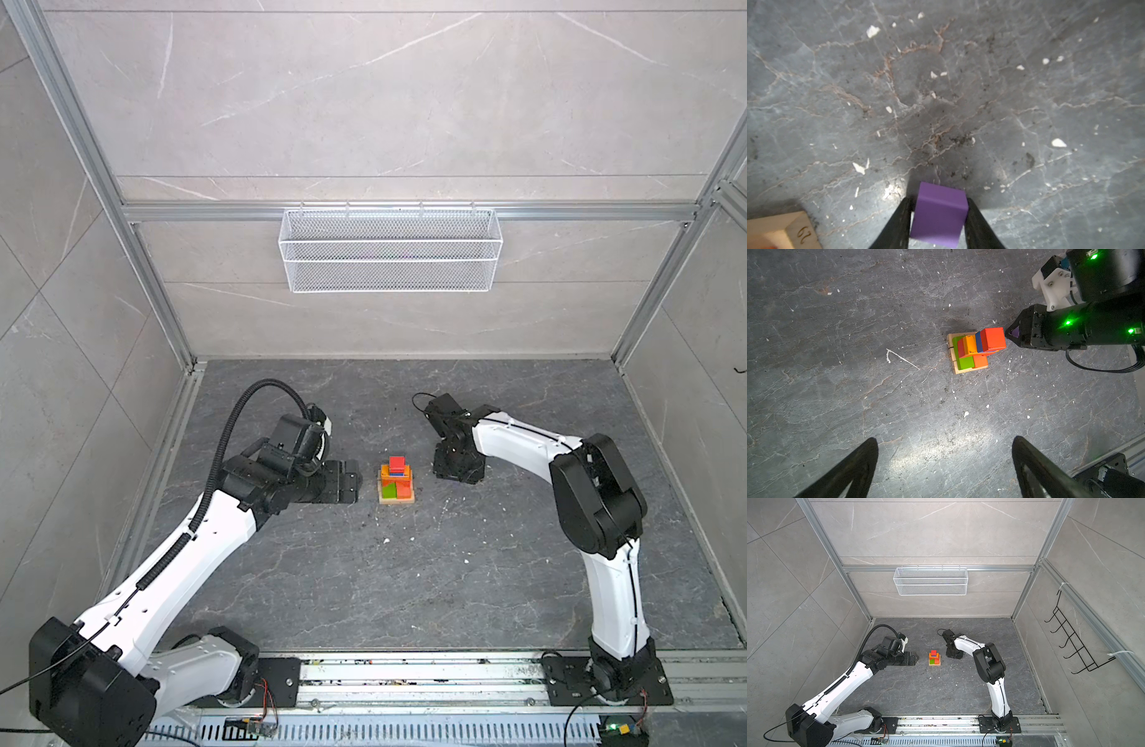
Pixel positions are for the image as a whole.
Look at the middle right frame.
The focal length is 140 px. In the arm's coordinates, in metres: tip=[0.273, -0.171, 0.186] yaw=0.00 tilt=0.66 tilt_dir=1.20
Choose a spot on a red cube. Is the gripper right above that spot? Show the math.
Red cube: at (993, 338)
Going straight down, the gripper lands at: (918, 410)
Offset right in the image ~ 0.094 m
Offset up in the image ~ 0.103 m
Image right, in the arm's axes = (cos(yaw), sin(yaw)) = (cos(0.00), sin(0.00)) = (1.000, 0.000)
Image up, in the arm's axes = (-sin(yaw), cos(yaw)) = (0.000, 1.000)
Move = offset right * image right + offset up * image up = 0.094 * (1.000, 0.000) + 0.103 * (0.000, 1.000) = (0.094, 0.103) m
Target = tip + move = (0.273, -0.171) + (0.094, 0.103) = (0.367, -0.068) m
Distance to move = sqrt(0.094**2 + 0.103**2) = 0.139 m
Lined up (within 0.02 m)? 0.139 >= 0.02, so no
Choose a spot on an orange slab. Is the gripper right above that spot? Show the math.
Orange slab: at (981, 361)
Going straight down, the gripper lands at: (918, 410)
Offset right in the image ~ 0.115 m
Offset up in the image ~ 0.086 m
Image right, in the arm's axes = (cos(yaw), sin(yaw)) = (cos(0.00), sin(0.00)) = (1.000, 0.000)
Image up, in the arm's axes = (-sin(yaw), cos(yaw)) = (0.000, 1.000)
Move = offset right * image right + offset up * image up = 0.115 * (1.000, 0.000) + 0.086 * (0.000, 1.000) = (0.115, 0.086) m
Target = tip + move = (0.273, -0.171) + (0.115, 0.086) = (0.388, -0.085) m
Distance to move = sqrt(0.115**2 + 0.086**2) = 0.144 m
Lined up (within 0.02 m)? 0.144 >= 0.02, so no
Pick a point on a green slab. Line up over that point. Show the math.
Green slab: at (964, 362)
Going straight down, the gripper lands at: (918, 410)
Offset right in the image ~ 0.080 m
Offset up in the image ~ 0.083 m
Image right, in the arm's axes = (cos(yaw), sin(yaw)) = (cos(0.00), sin(0.00)) = (1.000, 0.000)
Image up, in the arm's axes = (-sin(yaw), cos(yaw)) = (0.000, 1.000)
Move = offset right * image right + offset up * image up = 0.080 * (1.000, 0.000) + 0.083 * (0.000, 1.000) = (0.080, 0.083) m
Target = tip + move = (0.273, -0.171) + (0.080, 0.083) = (0.353, -0.088) m
Distance to move = sqrt(0.080**2 + 0.083**2) = 0.115 m
Lined up to begin with (within 0.02 m)? 0.115 >= 0.02, so no
